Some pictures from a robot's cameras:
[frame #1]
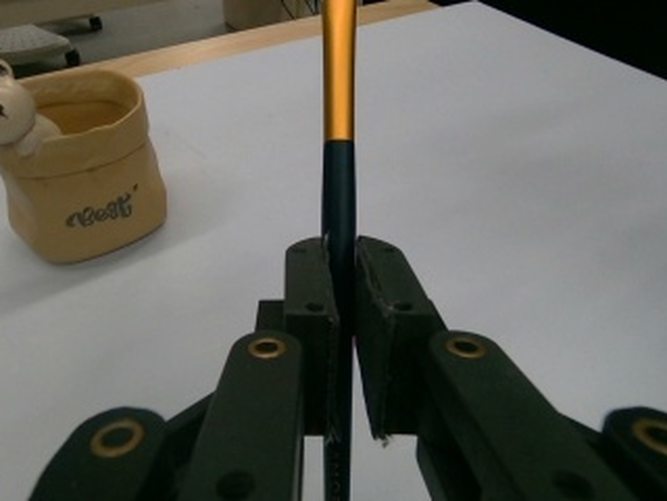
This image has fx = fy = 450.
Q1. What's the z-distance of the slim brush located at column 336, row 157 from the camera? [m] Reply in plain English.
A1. Around 0.096 m.

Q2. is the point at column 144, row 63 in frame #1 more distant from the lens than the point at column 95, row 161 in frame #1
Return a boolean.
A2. true

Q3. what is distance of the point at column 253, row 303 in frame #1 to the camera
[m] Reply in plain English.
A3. Somewhere near 0.233 m.

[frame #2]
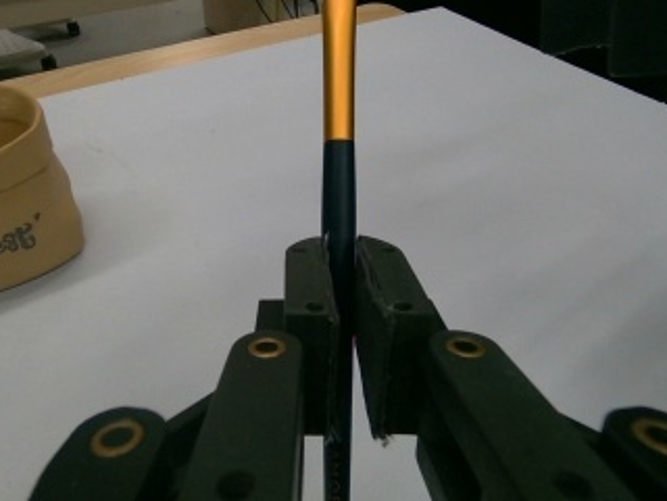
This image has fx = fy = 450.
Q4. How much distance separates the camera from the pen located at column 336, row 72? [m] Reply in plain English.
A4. It's 0.095 m away.

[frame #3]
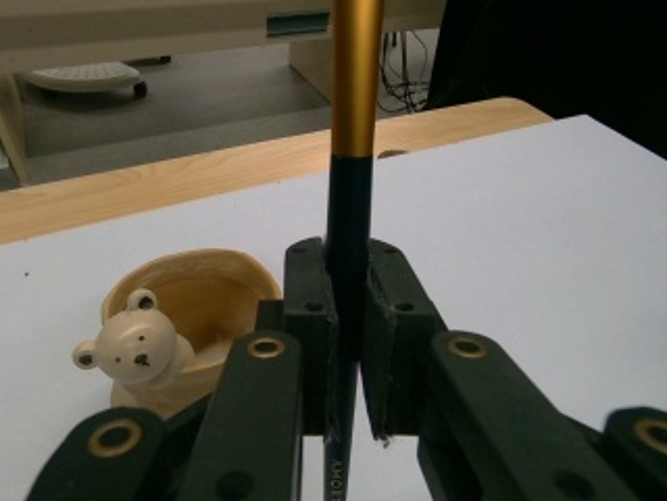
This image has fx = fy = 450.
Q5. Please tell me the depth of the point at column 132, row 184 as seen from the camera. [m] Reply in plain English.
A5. I'd estimate 0.395 m.

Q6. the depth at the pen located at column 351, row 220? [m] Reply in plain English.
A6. Approximately 0.089 m.

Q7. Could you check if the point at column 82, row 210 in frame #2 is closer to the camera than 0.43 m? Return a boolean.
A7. true

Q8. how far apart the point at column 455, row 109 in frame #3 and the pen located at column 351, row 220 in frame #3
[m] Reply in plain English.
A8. That's roughly 0.531 m.

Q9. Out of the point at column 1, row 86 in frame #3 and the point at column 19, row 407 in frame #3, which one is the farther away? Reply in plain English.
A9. The point at column 1, row 86 in frame #3.

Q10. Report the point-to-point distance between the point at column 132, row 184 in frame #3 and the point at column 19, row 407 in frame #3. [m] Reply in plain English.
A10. That's roughly 0.224 m.

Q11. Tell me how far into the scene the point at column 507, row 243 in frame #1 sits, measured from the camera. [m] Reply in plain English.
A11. It's 0.281 m away.

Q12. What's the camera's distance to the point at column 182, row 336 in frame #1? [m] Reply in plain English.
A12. The depth is 0.216 m.

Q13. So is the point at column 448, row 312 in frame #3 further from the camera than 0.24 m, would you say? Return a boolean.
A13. true

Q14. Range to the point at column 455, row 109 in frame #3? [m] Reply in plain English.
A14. 0.572 m, roughly.

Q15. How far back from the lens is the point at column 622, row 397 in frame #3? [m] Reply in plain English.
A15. I'd say 0.278 m.

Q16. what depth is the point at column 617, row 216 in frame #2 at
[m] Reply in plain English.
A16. I'd say 0.306 m.

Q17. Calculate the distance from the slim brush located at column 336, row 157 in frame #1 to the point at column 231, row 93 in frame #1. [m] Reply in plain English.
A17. 0.318 m

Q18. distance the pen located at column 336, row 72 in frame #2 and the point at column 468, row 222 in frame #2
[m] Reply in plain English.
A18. They're about 0.211 m apart.

